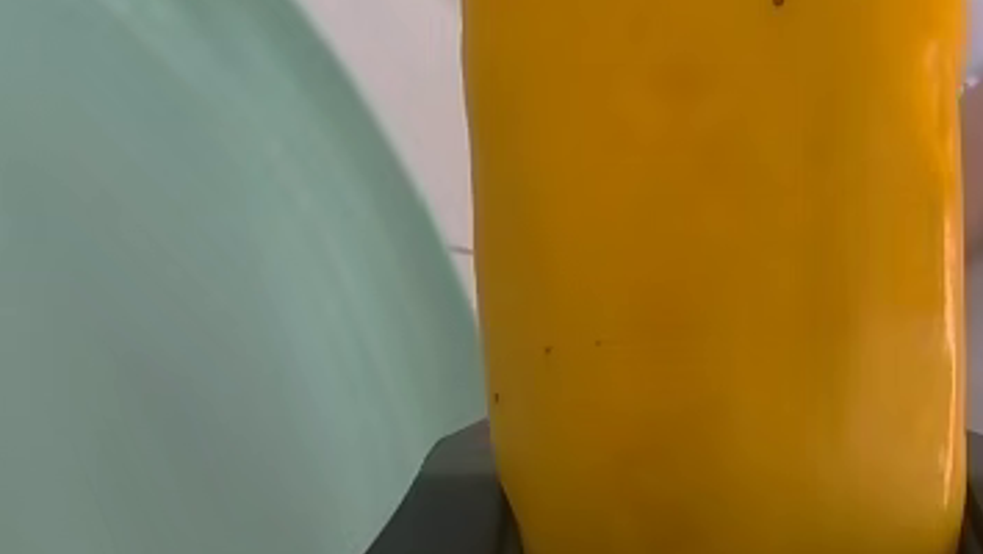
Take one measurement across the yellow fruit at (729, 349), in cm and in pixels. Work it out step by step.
Actual size ~ 3.0 cm
Edge pixels: (485, 349), (962, 349)
Size in the image = 962 - 485 = 477 px
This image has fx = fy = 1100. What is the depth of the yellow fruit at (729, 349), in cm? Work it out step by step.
Distance from the camera = focal length * actual size / size in the image = 1100 * 3.0 / 477 = 6.9 cm
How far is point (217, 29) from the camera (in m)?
0.225
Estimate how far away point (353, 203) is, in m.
0.240
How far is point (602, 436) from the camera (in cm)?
6.7
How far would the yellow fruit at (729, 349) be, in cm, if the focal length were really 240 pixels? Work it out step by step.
Distance from the camera = focal length * actual size / size in the image = 240 * 3.0 / 477 = 1.5 cm
